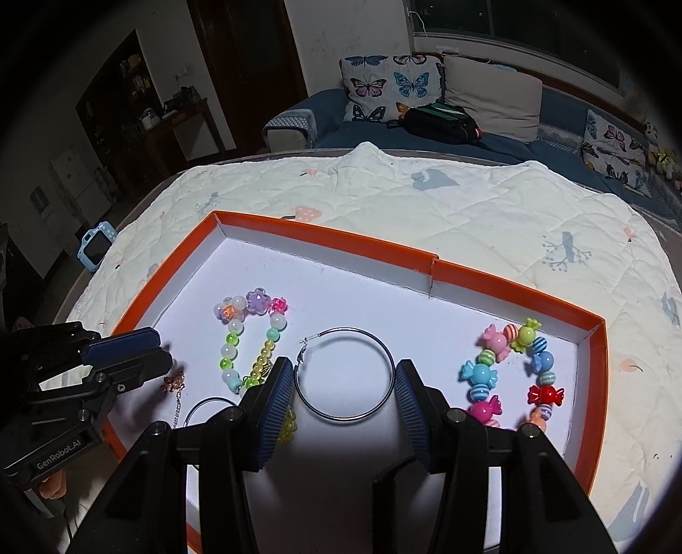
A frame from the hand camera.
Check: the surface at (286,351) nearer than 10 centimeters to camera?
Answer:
no
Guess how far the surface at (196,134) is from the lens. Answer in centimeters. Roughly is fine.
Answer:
In camera coordinates, the surface at (196,134) has a depth of 201 centimeters.
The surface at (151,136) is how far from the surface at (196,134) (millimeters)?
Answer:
Measured point to point, the surface at (196,134) and the surface at (151,136) are 761 millimeters apart.
